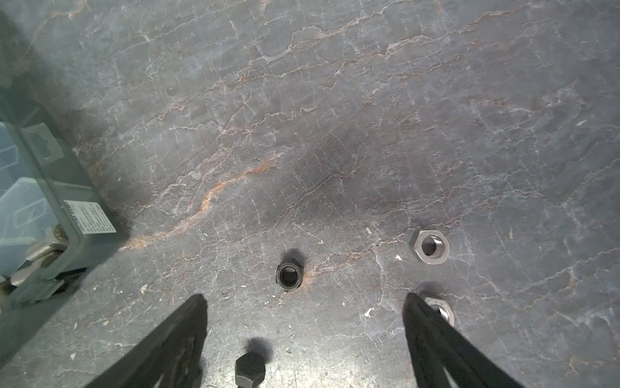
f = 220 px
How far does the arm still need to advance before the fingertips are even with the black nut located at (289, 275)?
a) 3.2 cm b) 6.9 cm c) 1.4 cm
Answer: b)
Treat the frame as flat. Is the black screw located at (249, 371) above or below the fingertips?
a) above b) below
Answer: b)
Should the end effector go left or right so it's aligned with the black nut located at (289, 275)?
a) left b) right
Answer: a)
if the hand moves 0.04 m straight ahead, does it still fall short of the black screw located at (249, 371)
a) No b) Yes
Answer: a)
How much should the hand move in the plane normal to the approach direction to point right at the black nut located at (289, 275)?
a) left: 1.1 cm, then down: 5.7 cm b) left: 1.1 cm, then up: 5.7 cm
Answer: a)
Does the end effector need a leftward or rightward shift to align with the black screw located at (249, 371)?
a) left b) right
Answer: a)
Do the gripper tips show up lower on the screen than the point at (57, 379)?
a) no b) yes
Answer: a)
